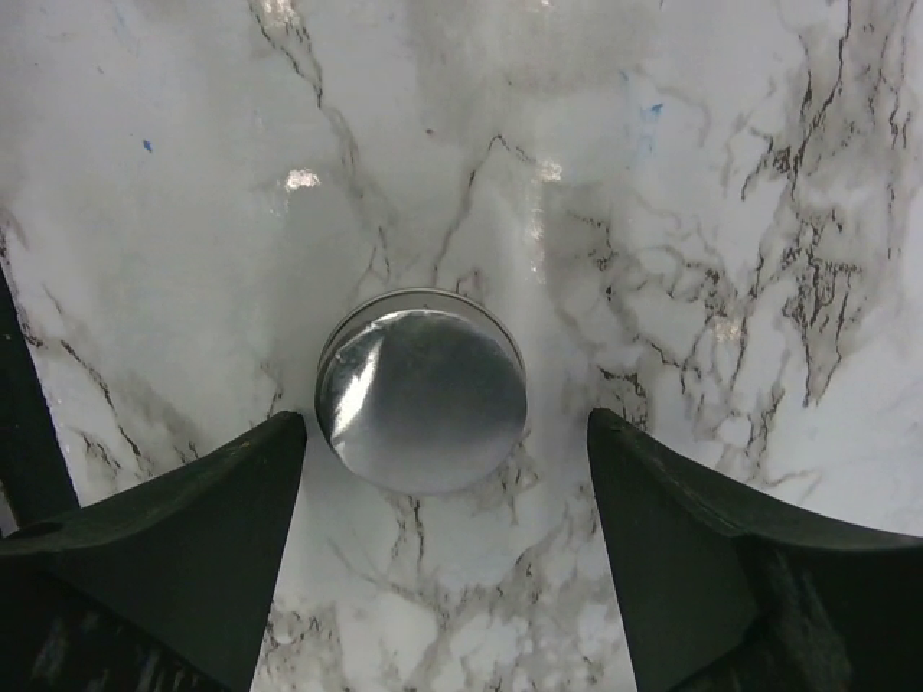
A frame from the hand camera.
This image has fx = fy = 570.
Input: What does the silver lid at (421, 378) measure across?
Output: 0.051 metres.
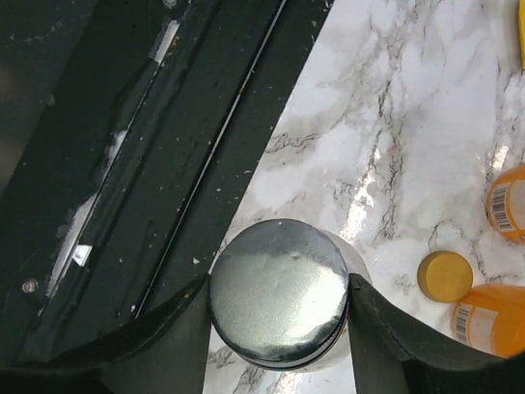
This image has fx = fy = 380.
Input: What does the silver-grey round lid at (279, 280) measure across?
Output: 0.047 metres.
